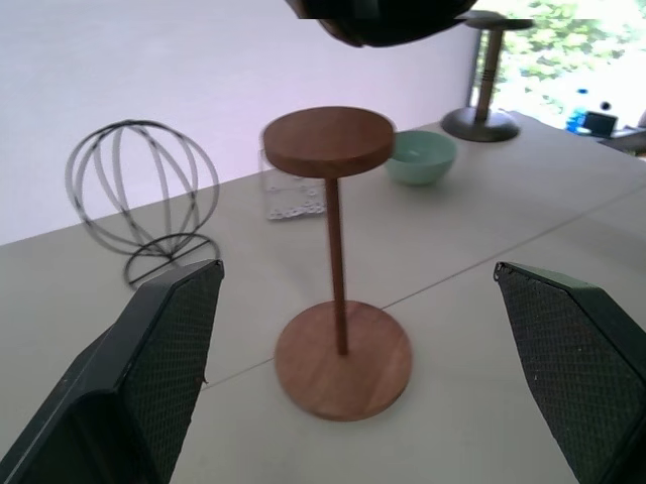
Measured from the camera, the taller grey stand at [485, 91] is 30.5 inches away.
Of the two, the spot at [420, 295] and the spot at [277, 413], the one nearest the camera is the spot at [277, 413].
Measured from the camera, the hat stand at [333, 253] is 13.1 inches away.
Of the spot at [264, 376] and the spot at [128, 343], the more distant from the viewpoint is the spot at [264, 376].
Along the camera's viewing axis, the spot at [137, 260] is 21.5 inches out.
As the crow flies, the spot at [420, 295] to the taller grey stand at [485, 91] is 20.4 inches.
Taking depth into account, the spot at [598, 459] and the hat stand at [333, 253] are 10.7 inches apart.
